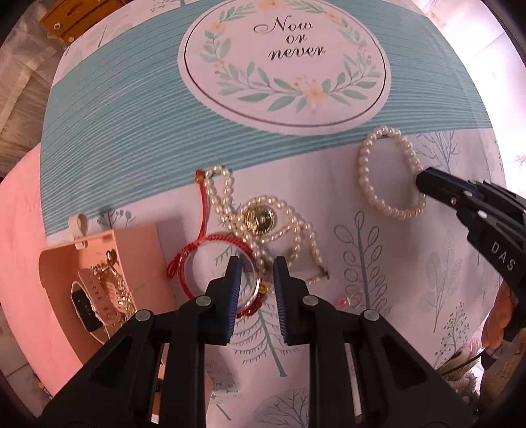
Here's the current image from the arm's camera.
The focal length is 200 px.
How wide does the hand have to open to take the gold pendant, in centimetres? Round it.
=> 2 centimeters.
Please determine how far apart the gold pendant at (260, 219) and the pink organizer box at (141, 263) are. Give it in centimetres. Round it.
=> 8 centimeters.
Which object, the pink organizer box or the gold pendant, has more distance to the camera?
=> The gold pendant.
